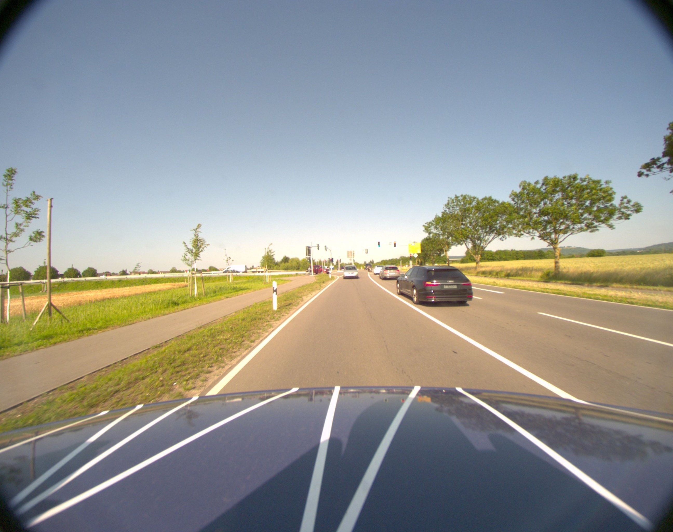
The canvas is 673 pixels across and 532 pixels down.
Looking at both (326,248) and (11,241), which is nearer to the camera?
(11,241)

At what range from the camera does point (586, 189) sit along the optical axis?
18.5 m

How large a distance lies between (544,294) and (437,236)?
148 ft

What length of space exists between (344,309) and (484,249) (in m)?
35.6

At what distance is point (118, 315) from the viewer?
991cm

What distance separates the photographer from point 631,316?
6.82 meters

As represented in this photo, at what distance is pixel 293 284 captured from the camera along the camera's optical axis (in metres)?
26.1

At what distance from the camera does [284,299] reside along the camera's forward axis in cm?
1216

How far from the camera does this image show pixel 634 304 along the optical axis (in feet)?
27.6

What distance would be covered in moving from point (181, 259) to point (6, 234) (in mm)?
14866

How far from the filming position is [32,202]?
33.1ft

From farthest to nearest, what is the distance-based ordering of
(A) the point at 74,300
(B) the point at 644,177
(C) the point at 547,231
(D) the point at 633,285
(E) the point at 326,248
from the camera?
(E) the point at 326,248, (C) the point at 547,231, (A) the point at 74,300, (D) the point at 633,285, (B) the point at 644,177

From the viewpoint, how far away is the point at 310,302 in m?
10.9

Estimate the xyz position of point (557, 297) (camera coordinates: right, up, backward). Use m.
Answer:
(10.05, -1.32, -10.82)

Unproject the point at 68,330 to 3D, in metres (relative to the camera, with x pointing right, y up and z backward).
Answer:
(-8.86, -2.04, -7.77)

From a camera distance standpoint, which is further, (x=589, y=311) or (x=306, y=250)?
(x=306, y=250)

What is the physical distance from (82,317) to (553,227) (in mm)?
32277

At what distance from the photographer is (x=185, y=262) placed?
2463 cm

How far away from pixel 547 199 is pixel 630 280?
8.66 metres

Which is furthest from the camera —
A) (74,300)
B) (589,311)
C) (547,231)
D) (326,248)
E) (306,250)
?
(326,248)

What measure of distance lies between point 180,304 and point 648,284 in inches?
1083

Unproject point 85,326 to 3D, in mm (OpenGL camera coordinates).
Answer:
(-8875, -2019, -8315)

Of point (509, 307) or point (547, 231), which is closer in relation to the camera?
point (509, 307)
